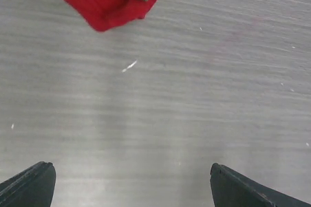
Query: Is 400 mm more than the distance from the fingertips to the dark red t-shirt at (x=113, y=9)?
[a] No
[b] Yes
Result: [b]
